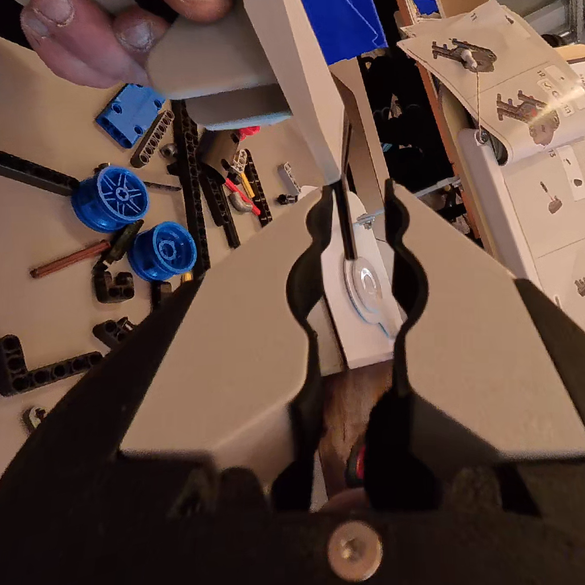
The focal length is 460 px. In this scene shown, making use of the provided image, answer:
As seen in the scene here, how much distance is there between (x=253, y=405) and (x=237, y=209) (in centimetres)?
29.6

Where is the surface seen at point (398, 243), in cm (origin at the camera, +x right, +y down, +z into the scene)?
(2.7, -1.3, 11.1)

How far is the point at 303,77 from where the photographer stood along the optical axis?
138 millimetres

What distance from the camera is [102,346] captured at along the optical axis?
0.801 feet

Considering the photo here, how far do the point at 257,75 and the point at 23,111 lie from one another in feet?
0.494

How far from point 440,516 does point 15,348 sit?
19.6 centimetres

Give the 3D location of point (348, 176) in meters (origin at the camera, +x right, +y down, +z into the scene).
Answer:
(0.074, -0.152, 0.570)

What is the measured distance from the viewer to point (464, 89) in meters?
0.369

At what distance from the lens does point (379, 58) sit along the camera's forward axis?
93.41 inches

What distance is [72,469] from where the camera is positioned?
0.227ft

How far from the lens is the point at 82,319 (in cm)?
23.9

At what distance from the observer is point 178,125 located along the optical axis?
31.9cm

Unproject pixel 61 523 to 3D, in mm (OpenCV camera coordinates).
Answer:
(-27, 27, 64)

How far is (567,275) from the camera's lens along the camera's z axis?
38.0 centimetres

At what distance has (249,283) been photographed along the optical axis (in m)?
0.095
